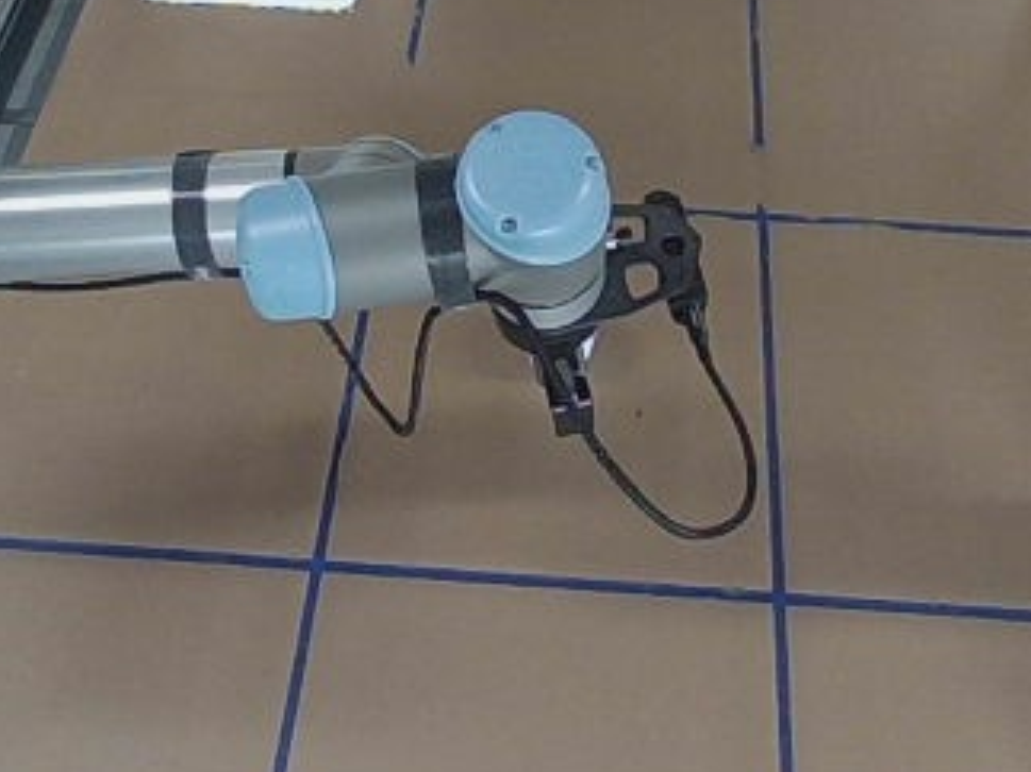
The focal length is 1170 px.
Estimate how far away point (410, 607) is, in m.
1.004
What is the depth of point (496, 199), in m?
0.581
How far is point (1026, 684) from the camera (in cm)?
96.8
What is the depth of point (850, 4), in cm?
142.1
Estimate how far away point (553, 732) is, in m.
0.945
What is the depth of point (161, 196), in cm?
72.3
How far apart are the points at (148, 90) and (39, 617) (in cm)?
60.1
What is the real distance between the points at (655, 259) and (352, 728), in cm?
49.5
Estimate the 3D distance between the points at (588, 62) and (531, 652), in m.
0.674
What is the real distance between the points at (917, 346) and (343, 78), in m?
0.694
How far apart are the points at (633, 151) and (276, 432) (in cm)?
48.5
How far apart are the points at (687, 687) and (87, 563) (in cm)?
52.9
